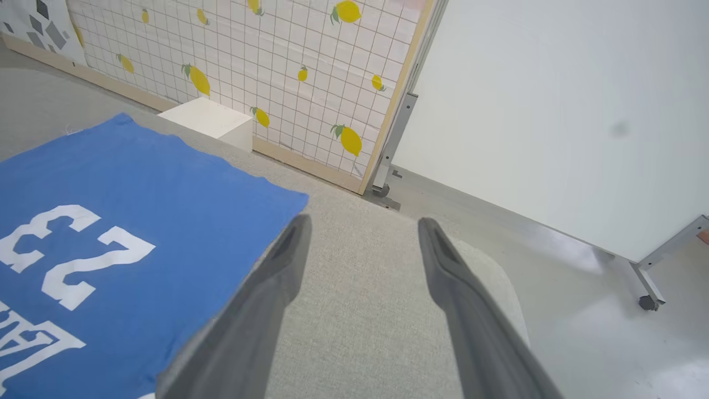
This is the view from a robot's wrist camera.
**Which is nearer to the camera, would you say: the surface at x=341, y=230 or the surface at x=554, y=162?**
The surface at x=341, y=230.

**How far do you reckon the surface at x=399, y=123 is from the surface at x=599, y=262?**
About 108.5 cm.

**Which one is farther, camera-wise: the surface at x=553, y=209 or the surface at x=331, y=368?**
The surface at x=553, y=209.

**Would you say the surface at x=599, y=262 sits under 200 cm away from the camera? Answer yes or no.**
Yes.

